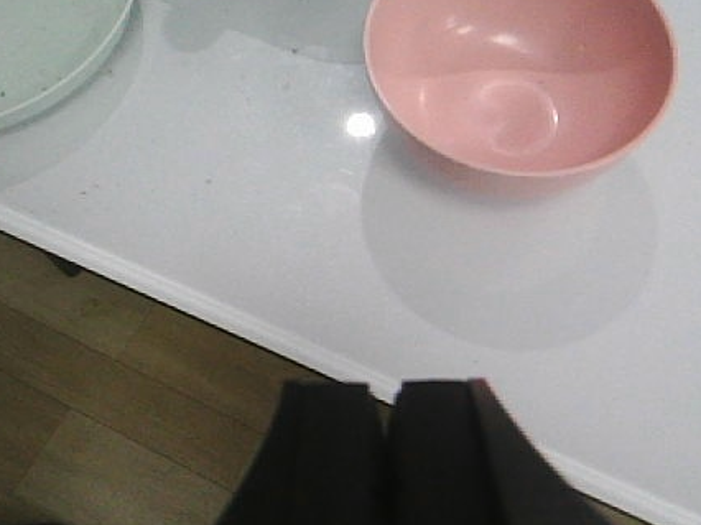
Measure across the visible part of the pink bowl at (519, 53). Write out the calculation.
Physical span ≈ 13.3 cm
Edges: (366, 53), (673, 53)
Span in the image = 673 − 366 = 307 px
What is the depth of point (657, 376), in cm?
34.4
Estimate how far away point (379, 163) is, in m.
0.391
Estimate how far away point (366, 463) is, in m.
0.090
